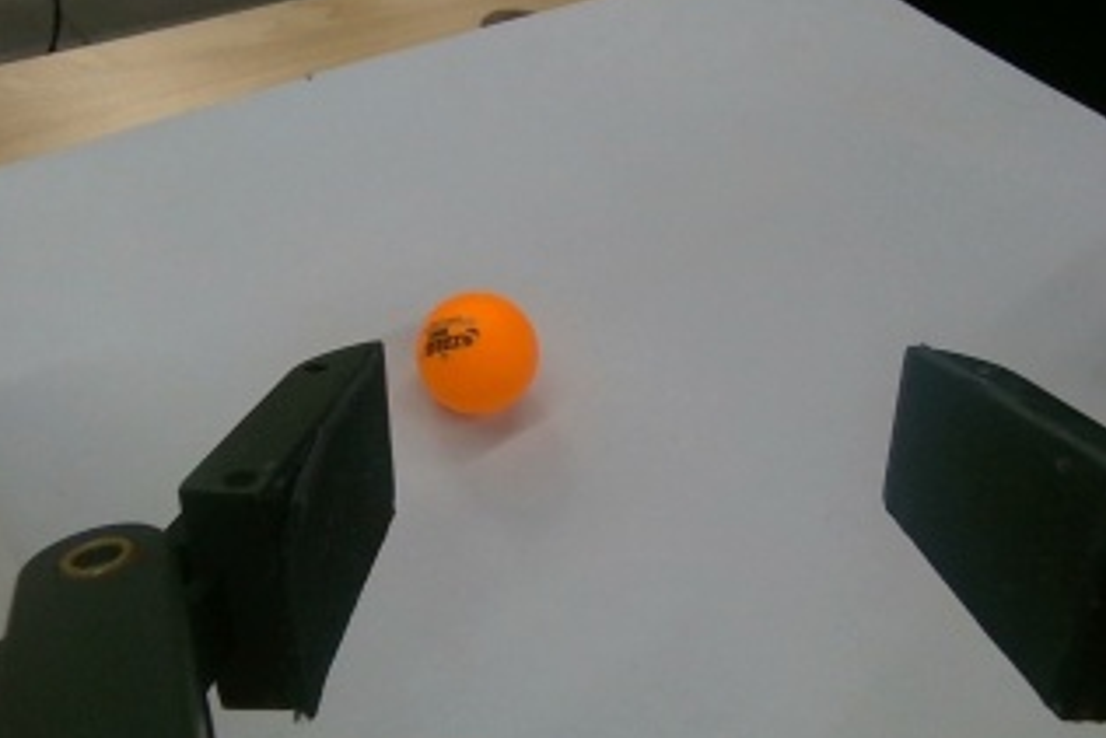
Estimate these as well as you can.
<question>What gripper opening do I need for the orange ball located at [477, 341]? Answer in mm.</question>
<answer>approx. 37 millimetres</answer>
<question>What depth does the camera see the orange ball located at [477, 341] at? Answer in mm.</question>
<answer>approx. 234 millimetres</answer>
